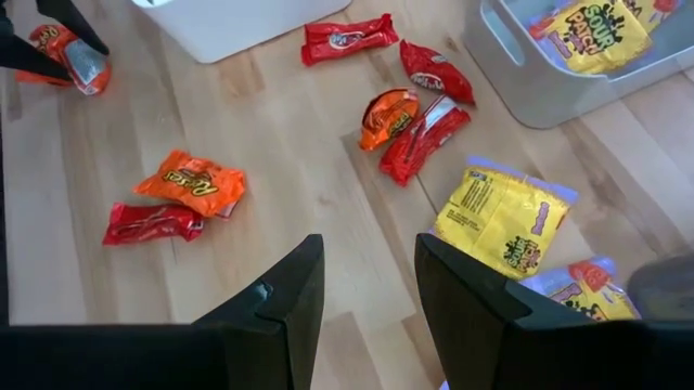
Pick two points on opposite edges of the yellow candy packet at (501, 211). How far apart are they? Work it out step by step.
True span ≈ 7.3 cm
Opposite edges: (458, 188), (552, 239)
Span in pixels = √((552 - 458)² + (239 - 188)²) = 107 px
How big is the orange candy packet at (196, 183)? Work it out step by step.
True span ≈ 7.5 cm
Opposite edges: (157, 171), (239, 198)
Span in pixels = √((239 - 157)² + (198 - 171)²) = 86 px
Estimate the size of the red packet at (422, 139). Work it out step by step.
True span ≈ 7.7 cm
Opposite edges: (389, 174), (456, 106)
Span in pixels = √((456 - 389)² + (174 - 106)²) = 95 px
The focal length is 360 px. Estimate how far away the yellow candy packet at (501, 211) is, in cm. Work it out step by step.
Distance from the camera = focal length × true span / span in pixels = 360 × 7.3 / 107 = 24.6 cm
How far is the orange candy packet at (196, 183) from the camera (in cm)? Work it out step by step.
Distance from the camera = focal length × true span / span in pixels = 360 × 7.5 / 86 = 31.4 cm
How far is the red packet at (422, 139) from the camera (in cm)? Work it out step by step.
Distance from the camera = focal length × true span / span in pixels = 360 × 7.7 / 95 = 29.2 cm
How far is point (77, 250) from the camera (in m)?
0.31
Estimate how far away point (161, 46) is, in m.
0.37
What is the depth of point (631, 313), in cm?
22.2
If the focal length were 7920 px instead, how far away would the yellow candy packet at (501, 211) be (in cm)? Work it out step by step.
Distance from the camera = focal length × true span / span in pixels = 7920 × 7.3 / 107 = 540.3 cm
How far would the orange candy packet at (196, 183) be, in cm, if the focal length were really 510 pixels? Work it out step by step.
Distance from the camera = focal length × true span / span in pixels = 510 × 7.5 / 86 = 44.5 cm
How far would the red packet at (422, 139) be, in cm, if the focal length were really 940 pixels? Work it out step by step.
Distance from the camera = focal length × true span / span in pixels = 940 × 7.7 / 95 = 76.2 cm
